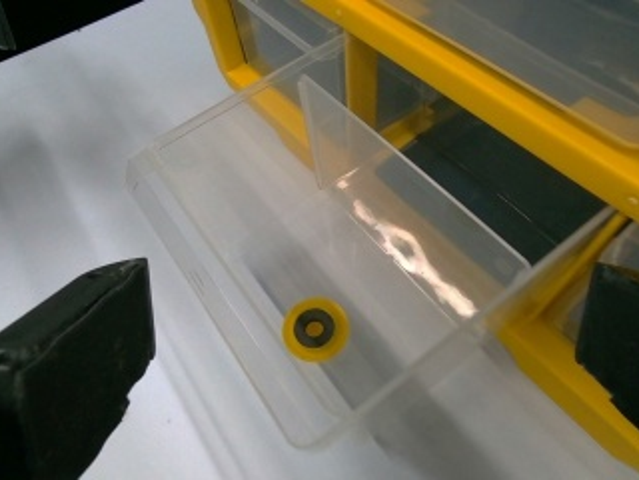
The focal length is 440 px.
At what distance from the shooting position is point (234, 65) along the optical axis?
0.297 meters

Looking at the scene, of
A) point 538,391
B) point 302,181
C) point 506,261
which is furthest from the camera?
point 302,181

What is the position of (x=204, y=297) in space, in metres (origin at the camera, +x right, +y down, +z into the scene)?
(-0.033, 0.017, 0.127)

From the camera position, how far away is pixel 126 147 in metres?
0.303

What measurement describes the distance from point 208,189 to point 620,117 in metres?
0.223

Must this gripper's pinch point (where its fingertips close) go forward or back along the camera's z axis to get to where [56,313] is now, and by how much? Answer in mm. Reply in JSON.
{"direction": "back", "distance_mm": 47}

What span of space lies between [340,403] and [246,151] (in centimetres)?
17.3

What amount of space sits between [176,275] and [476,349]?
0.163 meters

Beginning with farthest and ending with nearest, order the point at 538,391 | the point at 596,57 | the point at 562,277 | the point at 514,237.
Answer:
the point at 514,237 > the point at 538,391 > the point at 562,277 > the point at 596,57

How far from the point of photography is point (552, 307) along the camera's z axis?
178 mm

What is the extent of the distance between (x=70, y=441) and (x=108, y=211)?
23.6 cm

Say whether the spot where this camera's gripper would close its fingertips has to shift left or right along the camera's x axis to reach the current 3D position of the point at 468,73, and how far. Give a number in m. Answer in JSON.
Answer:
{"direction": "right", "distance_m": 0.037}

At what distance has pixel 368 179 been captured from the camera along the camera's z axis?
0.180 metres

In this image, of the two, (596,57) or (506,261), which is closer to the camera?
(596,57)

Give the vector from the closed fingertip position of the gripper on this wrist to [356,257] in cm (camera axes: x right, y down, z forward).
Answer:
(1.1, 0.3, 12.7)

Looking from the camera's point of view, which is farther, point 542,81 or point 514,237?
point 514,237

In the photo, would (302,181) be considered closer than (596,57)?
No

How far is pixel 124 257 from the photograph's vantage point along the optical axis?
255mm

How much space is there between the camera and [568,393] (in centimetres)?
17.8

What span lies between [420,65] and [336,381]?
0.142 m

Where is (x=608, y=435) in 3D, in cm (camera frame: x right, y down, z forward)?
(11.5, 7.8, 17.2)

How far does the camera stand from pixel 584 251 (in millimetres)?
138

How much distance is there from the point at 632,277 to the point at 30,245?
30.1 centimetres

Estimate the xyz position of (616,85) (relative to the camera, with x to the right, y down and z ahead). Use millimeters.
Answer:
(72, -38, 105)

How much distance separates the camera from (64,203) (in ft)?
0.923

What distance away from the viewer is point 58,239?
0.267m

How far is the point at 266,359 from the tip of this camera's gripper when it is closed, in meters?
0.034
